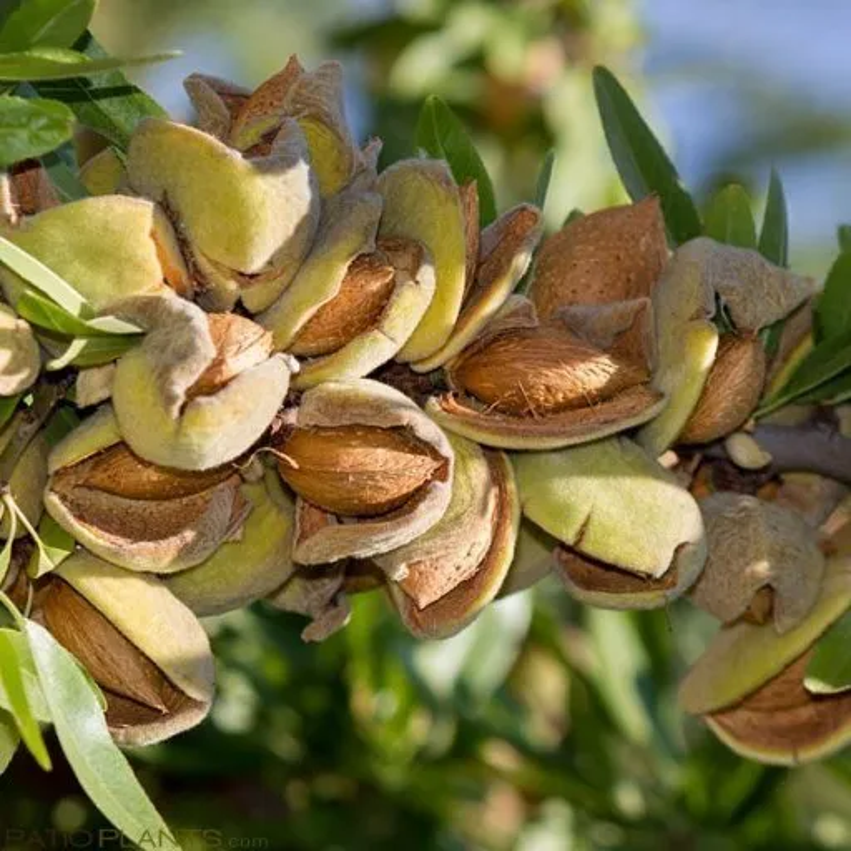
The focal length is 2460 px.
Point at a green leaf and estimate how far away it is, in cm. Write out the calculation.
Pixel: (90, 740)
Edge pixels: (27, 620), (142, 838)
Apparent span = sqrt((142 - 27)**2 + (838 - 620)**2) = 246 px
Physical span ~ 4.0 cm
Distance from the camera = focal length * physical span / apparent span = 2460 * 4.0 / 246 = 40.0 cm
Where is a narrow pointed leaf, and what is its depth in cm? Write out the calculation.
Pixel: (644, 158)
Edge pixels: (594, 70), (690, 238)
Apparent span = sqrt((690 - 594)**2 + (238 - 70)**2) = 193 px
Physical span ~ 4.0 cm
Distance from the camera = focal length * physical span / apparent span = 2460 * 4.0 / 193 = 51.0 cm
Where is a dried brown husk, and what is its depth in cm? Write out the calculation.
Pixel: (552, 378)
Edge pixels: (427, 406), (650, 356)
Apparent span = sqrt((650 - 427)**2 + (406 - 356)**2) = 229 px
Physical span ~ 4.0 cm
Distance from the camera = focal length * physical span / apparent span = 2460 * 4.0 / 229 = 43.0 cm
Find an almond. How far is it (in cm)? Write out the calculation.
Pixel: (542, 373)
Edge pixels: (451, 371), (649, 376)
Apparent span = sqrt((649 - 451)**2 + (376 - 371)**2) = 198 px
Physical span ~ 3.5 cm
Distance from the camera = focal length * physical span / apparent span = 2460 * 3.5 / 198 = 43.5 cm
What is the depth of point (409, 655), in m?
0.682
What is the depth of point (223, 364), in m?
0.396
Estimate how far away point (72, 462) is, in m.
0.406
